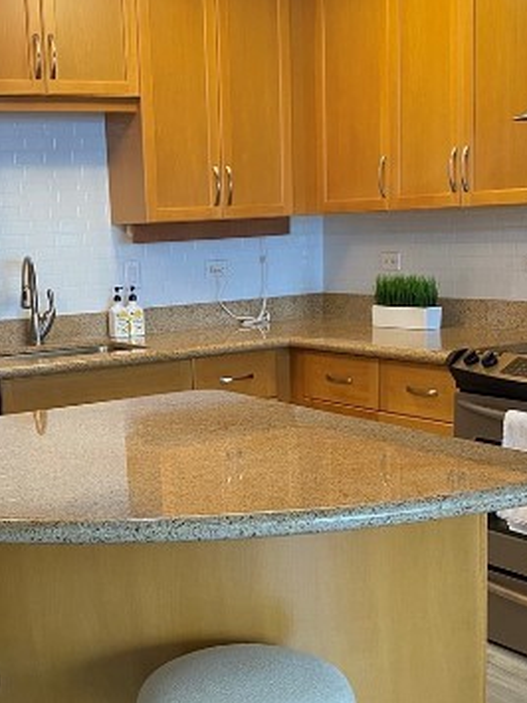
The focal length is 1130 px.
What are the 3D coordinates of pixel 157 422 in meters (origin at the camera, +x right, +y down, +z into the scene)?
(-0.24, 0.16, 2.51)

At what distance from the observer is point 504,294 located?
14.6ft

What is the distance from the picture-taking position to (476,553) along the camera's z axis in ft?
7.09

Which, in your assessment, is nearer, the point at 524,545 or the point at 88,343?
the point at 524,545

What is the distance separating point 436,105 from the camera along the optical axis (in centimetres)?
426

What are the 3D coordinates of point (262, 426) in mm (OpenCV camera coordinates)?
(-2, 161, 2402)

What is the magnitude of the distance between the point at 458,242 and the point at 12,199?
1.77 metres

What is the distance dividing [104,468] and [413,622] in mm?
655

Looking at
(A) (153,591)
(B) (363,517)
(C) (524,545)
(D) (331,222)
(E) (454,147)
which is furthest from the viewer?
(D) (331,222)

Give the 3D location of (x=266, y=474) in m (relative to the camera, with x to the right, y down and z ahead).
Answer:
(0.01, 0.21, 1.93)

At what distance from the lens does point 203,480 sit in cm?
190

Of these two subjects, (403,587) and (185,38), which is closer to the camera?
(403,587)

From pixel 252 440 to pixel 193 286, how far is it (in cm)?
281

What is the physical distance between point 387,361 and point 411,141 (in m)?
0.85

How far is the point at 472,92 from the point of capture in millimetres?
4096

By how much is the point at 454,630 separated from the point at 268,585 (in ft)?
1.29

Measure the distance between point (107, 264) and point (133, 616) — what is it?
2.90 m

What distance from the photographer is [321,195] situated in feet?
15.9

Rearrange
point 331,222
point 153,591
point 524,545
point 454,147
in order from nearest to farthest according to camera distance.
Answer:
point 153,591 → point 524,545 → point 454,147 → point 331,222

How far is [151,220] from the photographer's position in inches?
179

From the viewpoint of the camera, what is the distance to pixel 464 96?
4.12 meters

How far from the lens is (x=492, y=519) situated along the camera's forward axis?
359cm

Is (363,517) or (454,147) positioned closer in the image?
(363,517)
